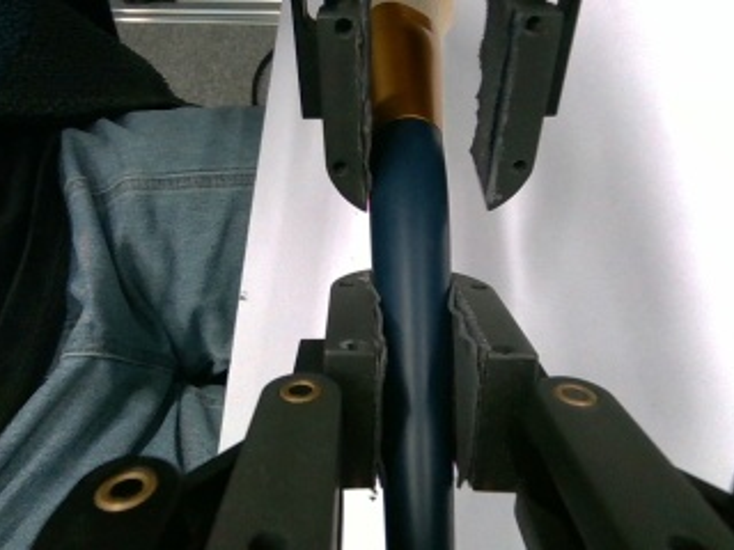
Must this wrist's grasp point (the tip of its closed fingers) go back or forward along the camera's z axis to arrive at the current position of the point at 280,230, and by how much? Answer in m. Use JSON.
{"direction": "forward", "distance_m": 0.100}

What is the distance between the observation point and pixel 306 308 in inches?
7.86

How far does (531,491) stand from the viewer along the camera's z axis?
6.5 centimetres

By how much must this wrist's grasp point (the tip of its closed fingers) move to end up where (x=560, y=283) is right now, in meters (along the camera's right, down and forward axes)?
(0.071, -0.003, 0.088)

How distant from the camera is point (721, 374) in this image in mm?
185

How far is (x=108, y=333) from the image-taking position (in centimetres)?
27.2

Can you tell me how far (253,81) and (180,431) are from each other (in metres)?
0.818

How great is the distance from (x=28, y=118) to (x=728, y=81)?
14.76 inches

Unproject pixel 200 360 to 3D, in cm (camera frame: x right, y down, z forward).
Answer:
(-11.3, 5.9, 33.7)

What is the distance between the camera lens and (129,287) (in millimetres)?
300

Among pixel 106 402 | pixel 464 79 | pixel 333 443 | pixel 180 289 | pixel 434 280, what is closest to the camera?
pixel 333 443

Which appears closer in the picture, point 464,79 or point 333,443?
point 333,443

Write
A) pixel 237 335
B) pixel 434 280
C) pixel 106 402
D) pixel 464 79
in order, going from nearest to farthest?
pixel 434 280 < pixel 237 335 < pixel 464 79 < pixel 106 402

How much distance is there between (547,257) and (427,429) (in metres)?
0.144

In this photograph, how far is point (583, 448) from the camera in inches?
2.20

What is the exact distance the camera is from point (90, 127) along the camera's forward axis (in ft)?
1.069

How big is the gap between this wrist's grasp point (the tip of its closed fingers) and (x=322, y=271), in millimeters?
96

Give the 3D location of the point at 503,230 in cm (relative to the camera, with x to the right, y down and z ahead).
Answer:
(5.7, -1.9, 21.1)

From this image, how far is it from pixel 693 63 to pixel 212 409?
32.3 cm

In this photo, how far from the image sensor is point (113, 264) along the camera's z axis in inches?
11.42

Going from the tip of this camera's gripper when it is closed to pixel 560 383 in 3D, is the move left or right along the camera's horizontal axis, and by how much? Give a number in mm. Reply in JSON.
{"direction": "right", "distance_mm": 20}

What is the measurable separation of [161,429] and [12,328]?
9.8 cm

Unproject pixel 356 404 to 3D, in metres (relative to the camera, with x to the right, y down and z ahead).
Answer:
(-0.002, 0.019, 0.072)

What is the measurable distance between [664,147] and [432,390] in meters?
0.203

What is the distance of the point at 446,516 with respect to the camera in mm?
79

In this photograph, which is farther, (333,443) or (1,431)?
(1,431)

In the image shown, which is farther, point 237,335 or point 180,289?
point 180,289
